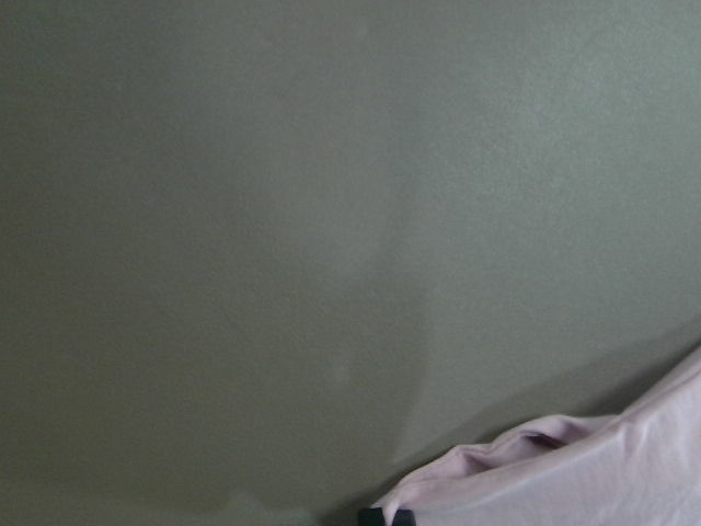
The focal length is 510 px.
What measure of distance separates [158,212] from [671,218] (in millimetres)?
179

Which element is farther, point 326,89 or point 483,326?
point 483,326

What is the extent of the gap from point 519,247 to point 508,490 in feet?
0.278

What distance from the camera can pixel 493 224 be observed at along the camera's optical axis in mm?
172

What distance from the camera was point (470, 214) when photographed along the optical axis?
168mm

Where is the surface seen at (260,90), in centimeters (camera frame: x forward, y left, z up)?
(14.8, 2.6, 5.1)

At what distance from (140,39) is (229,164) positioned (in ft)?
0.134

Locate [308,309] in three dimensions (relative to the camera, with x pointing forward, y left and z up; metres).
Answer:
(0.158, 0.013, -0.014)

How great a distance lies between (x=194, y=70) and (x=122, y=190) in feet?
0.128

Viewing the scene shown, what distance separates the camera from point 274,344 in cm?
15.6

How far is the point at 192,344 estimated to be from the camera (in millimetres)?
150

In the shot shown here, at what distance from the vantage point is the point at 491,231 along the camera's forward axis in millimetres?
172

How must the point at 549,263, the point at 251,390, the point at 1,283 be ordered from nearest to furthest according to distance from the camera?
the point at 1,283 < the point at 251,390 < the point at 549,263

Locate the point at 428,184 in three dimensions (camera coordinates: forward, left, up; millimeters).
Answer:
(163, -25, 26)

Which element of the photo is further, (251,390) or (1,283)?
(251,390)

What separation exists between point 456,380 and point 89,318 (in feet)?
0.379

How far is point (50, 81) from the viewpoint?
0.135 m

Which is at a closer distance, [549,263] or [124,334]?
[124,334]

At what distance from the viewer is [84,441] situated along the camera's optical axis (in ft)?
0.474

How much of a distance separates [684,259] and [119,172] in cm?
19.7

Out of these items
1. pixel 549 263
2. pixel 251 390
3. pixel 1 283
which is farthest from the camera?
pixel 549 263

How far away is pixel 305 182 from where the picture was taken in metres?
0.152

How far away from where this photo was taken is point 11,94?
5.23 inches
